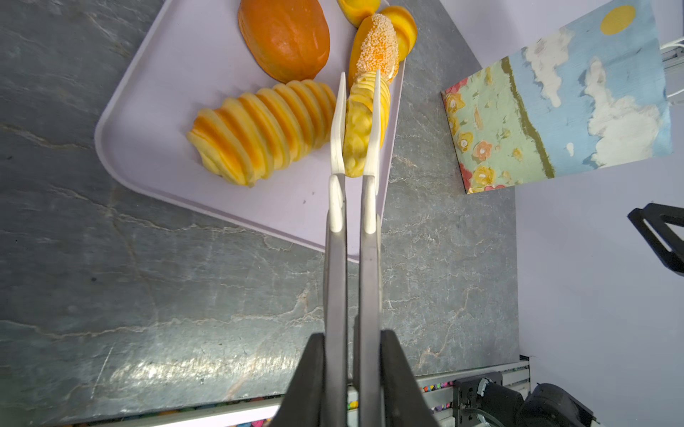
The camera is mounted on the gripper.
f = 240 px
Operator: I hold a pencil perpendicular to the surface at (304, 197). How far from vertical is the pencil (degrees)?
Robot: 2
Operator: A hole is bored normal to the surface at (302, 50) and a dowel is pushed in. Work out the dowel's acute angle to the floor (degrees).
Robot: 72
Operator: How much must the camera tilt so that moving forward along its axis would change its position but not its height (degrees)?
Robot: 51
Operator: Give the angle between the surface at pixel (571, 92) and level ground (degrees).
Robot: 85
